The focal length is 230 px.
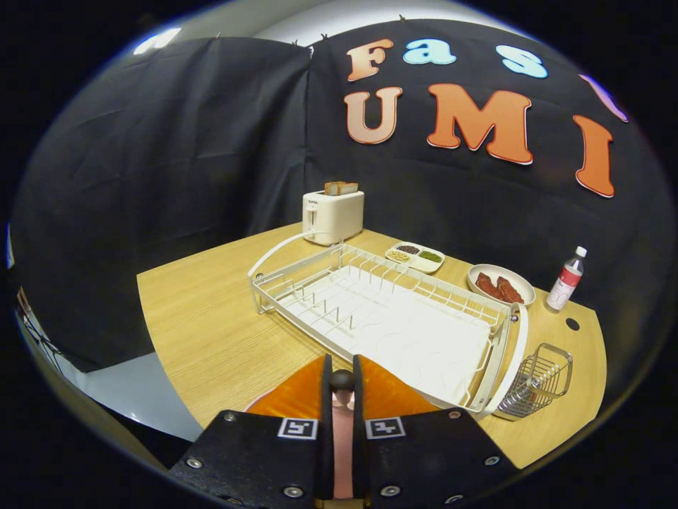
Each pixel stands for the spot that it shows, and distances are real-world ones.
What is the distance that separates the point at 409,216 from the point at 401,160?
9.57 inches

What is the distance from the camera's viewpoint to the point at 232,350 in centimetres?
29.1

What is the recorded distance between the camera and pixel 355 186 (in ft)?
2.33

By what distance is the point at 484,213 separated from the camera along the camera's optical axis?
608 mm

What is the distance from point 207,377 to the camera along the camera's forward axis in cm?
23.3

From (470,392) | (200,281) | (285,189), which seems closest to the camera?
(470,392)

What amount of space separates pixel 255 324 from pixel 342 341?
0.488 ft

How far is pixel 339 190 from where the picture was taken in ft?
2.16

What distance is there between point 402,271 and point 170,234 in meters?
0.94

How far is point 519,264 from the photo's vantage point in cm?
55.6

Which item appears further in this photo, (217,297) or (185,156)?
(185,156)

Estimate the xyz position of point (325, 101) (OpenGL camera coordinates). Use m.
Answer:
(-0.069, 0.861, -0.896)

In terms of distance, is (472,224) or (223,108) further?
(223,108)

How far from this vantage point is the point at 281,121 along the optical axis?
3.028ft

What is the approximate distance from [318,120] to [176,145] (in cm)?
67.6

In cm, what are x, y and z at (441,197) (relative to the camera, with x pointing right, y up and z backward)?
(33.8, 22.0, -70.0)

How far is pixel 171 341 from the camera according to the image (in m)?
0.29

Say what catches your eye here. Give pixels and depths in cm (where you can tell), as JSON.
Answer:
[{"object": "white drip tray", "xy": [391, 317], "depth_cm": 37.3}, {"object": "small silver wire basket", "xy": [535, 381]}, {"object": "glossy orange plate", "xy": [292, 395]}]
